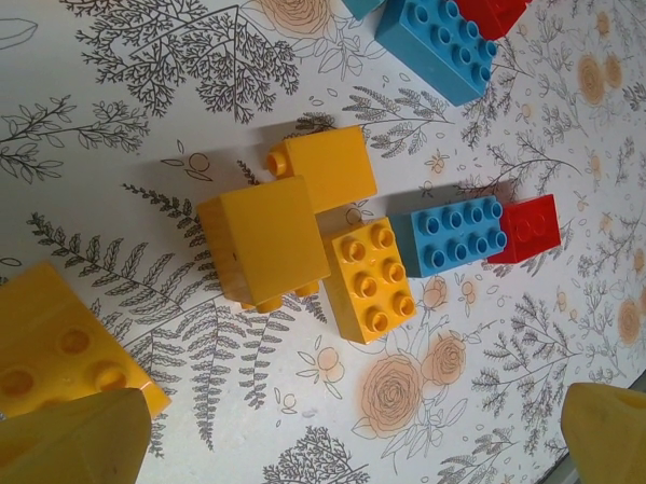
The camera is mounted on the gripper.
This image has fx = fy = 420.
<question>In a Cartesian frame with y pointing up over the image, would subtracting the y of the yellow lego @ (331, 158) from the y of the blue lego @ (423, 29) give a negative or positive number?</question>
<answer>positive</answer>
<question>After exchanging the two side halves of this picture, would the left half contain the blue lego @ (423, 29)?</question>
<answer>yes</answer>
